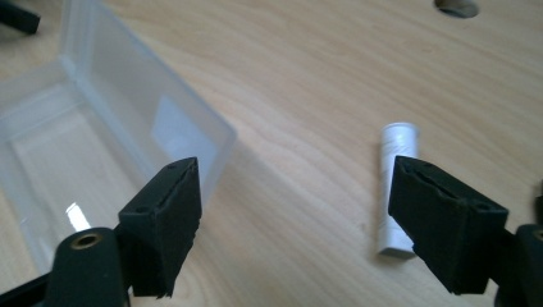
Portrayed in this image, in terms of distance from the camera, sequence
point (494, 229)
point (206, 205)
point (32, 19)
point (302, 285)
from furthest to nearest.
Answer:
point (32, 19) → point (206, 205) → point (302, 285) → point (494, 229)

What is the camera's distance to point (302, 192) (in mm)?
194

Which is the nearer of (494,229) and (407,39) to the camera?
(494,229)

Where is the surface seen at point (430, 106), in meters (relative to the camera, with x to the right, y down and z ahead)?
(0.137, -0.040, 0.238)

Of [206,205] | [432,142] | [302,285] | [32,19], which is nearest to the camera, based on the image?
[302,285]

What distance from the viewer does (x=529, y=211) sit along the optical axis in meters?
0.19

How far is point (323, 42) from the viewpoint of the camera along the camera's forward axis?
0.28 metres

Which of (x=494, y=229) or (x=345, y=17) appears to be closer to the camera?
(x=494, y=229)

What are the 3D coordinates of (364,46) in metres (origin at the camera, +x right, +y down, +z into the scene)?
(0.094, -0.108, 0.281)

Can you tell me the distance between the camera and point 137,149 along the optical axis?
0.21 meters

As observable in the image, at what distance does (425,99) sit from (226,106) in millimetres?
174

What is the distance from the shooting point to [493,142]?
21.7 cm

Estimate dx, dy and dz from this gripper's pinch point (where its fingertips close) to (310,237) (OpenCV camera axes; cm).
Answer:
(1.6, 4.7, 6.5)

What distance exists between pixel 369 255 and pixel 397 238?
2.4 centimetres

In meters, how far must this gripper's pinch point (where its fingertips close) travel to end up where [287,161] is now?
0.10

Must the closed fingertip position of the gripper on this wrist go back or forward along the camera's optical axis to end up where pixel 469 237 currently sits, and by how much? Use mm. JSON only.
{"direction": "back", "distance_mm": 49}

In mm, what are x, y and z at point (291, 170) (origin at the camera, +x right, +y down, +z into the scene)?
(15, 13, 204)

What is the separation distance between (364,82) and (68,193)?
0.829 ft

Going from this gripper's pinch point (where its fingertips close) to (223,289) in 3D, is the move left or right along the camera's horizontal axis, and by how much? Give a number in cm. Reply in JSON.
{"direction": "left", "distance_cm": 3.6}

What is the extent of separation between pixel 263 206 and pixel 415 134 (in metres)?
0.12

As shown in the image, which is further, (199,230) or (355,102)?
(355,102)

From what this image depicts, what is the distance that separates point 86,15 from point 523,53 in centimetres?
40.5

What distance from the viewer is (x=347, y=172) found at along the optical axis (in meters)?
0.20

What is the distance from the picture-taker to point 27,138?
220 millimetres

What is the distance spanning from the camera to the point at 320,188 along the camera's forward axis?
0.20 m

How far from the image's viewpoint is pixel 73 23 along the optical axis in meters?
0.24

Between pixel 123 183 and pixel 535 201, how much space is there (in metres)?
0.29
